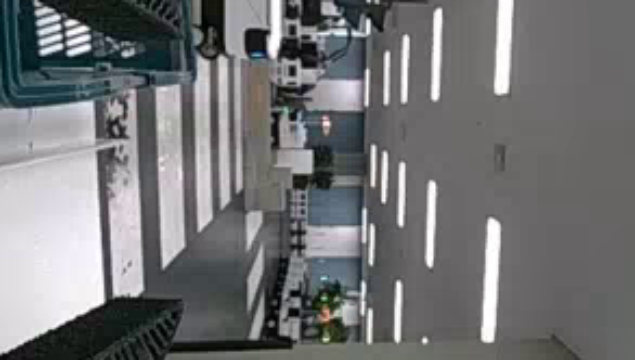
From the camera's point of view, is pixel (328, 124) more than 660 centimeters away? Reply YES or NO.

YES

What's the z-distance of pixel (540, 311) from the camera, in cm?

338.3

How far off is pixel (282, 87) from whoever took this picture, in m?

9.815

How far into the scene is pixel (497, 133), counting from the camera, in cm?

425.5

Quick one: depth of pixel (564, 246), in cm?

306.4

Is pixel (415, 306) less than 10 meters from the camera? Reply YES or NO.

YES

